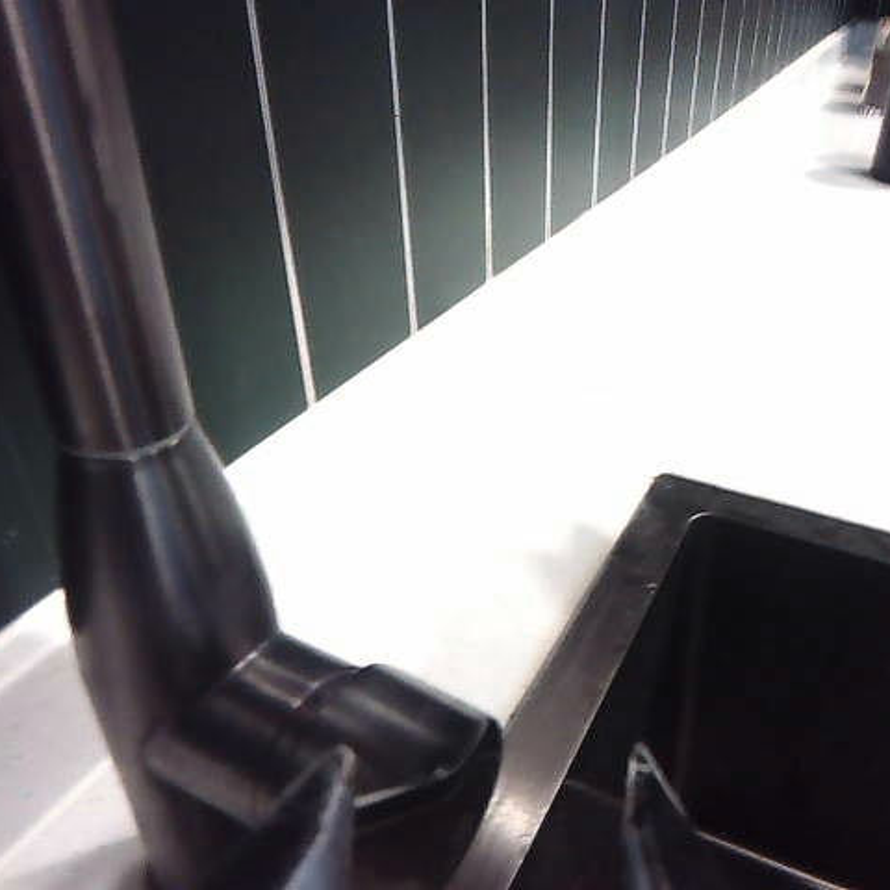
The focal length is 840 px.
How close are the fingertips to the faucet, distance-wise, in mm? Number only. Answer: 106
